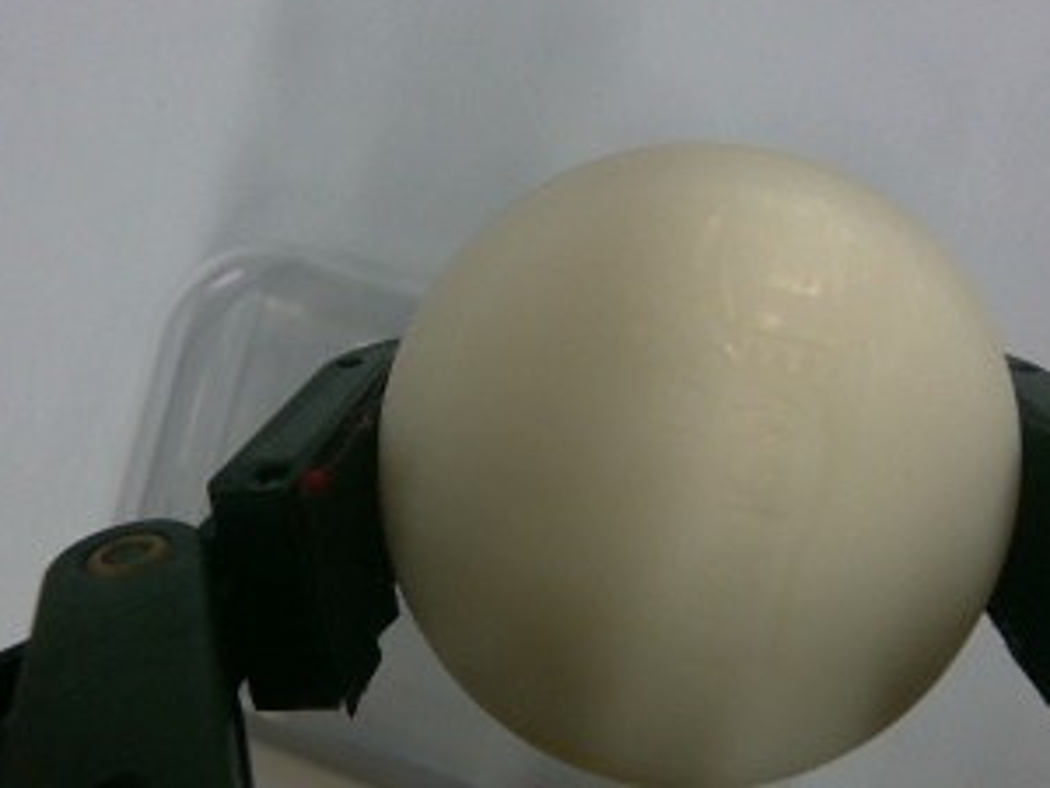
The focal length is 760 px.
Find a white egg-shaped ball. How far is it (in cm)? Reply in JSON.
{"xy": [701, 446], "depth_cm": 6.8}
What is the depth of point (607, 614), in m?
0.070
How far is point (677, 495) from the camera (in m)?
0.068
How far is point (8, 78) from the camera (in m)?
0.161
